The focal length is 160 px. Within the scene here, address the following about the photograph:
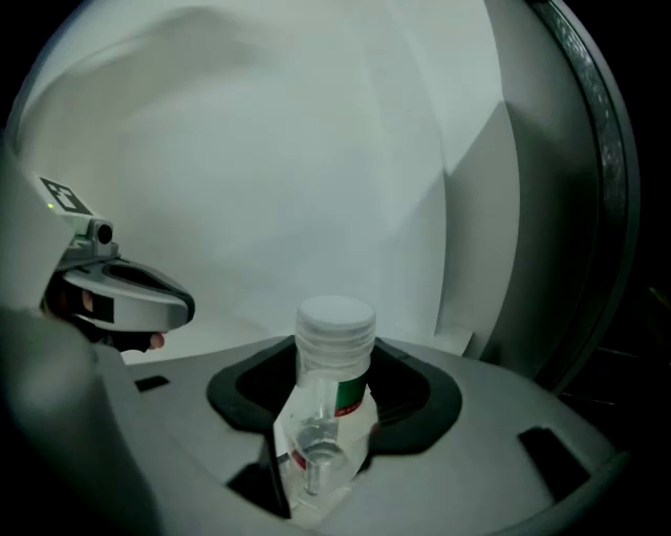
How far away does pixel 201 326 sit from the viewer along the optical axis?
0.206 m

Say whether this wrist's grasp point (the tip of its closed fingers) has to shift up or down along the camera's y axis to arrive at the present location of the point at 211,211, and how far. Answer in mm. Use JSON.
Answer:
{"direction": "up", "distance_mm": 129}

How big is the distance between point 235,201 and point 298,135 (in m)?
0.171

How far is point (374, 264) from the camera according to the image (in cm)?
42.2

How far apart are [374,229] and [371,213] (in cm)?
4.4

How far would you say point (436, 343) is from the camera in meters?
0.408

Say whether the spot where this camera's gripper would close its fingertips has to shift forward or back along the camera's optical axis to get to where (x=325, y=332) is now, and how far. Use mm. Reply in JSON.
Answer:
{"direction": "back", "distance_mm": 40}

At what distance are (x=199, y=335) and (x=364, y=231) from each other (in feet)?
1.323

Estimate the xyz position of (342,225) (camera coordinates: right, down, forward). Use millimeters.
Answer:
(16, -82, 341)

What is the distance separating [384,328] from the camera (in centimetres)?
50.6

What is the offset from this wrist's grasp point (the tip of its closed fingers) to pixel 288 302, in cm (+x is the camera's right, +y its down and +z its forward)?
(-8.4, 2.4, 19.2)

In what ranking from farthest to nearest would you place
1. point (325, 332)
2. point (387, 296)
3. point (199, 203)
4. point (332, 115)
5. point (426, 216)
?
point (387, 296), point (426, 216), point (332, 115), point (199, 203), point (325, 332)

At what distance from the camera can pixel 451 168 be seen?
12.51 inches

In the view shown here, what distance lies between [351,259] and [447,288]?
32.1 cm

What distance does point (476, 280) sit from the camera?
0.351 metres

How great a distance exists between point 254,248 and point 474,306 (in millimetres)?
578

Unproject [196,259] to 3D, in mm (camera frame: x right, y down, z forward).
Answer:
(-208, -5, 192)

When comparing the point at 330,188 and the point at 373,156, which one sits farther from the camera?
the point at 373,156

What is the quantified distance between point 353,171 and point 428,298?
0.397 meters

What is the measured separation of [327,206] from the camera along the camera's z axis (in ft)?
1.025

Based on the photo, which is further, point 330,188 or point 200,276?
point 330,188

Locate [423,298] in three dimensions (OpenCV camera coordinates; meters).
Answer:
(0.260, 0.107, 0.427)

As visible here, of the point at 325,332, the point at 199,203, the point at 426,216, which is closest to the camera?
the point at 325,332

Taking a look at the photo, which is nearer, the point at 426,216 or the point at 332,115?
the point at 332,115

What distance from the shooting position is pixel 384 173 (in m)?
0.391

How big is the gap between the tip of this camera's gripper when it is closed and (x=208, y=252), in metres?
0.219

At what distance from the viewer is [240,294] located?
0.242m
